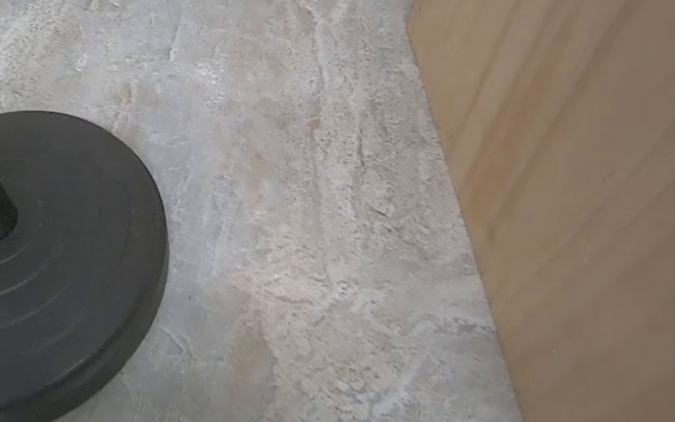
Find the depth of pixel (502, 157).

approximately 7.6 inches

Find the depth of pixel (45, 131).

approximately 7.3 inches

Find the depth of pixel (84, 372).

approximately 6.2 inches

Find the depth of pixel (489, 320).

approximately 7.9 inches

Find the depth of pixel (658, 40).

approximately 5.1 inches

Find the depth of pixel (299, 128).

approximately 9.0 inches

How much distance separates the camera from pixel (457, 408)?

approximately 7.2 inches

